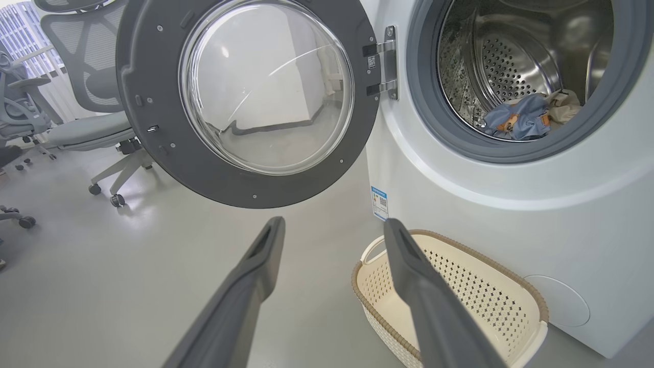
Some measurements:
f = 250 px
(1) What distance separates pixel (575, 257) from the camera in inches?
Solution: Around 13.9 inches.
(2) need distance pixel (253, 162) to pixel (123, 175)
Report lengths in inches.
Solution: Around 46.0 inches.
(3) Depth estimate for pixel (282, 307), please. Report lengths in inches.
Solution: Around 23.0 inches.
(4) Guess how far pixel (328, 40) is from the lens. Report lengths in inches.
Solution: Around 15.2 inches.
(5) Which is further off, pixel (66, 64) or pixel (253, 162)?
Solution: Pixel (66, 64).
